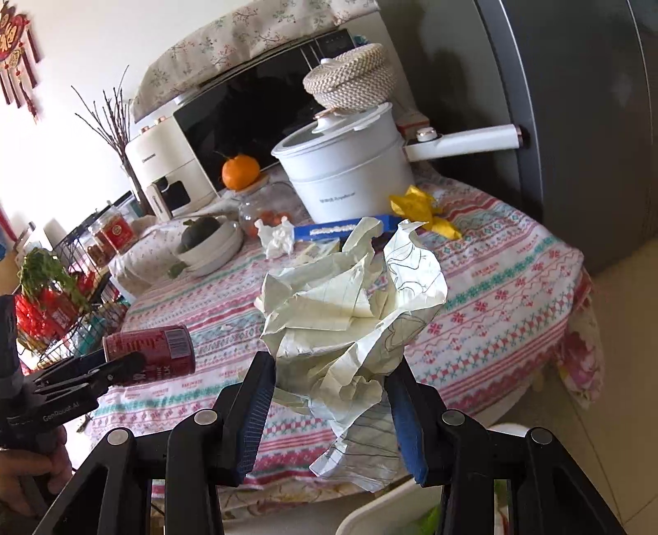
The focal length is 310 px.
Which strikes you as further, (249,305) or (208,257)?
(208,257)

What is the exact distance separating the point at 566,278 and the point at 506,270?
81 mm

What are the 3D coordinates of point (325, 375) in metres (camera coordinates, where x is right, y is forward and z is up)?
(-0.002, 0.089, -0.029)

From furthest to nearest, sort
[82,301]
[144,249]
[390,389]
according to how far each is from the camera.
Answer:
[144,249]
[82,301]
[390,389]

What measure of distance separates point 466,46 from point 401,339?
585 mm

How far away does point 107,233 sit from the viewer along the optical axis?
2.550ft

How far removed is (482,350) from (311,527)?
0.442 m

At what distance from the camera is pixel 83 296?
61.5 cm

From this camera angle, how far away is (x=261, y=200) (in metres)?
0.625

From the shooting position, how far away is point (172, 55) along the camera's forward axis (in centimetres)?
47.6

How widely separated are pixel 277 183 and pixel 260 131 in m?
0.147

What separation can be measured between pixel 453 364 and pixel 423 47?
70.7 centimetres

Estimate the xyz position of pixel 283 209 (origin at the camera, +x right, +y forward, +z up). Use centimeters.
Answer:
(-10.5, 64.6, 14.8)

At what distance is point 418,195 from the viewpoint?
1.500 ft

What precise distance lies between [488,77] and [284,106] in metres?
0.434

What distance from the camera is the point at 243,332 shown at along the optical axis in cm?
44.6

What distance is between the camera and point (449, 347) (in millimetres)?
289

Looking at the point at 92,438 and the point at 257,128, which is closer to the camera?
the point at 92,438

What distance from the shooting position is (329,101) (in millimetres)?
484

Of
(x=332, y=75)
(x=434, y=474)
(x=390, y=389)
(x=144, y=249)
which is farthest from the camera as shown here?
(x=144, y=249)

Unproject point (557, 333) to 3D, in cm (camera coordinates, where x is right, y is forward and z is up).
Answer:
(22.9, 24.4, -5.6)

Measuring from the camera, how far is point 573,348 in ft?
1.064

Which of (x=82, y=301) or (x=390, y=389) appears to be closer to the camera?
(x=390, y=389)
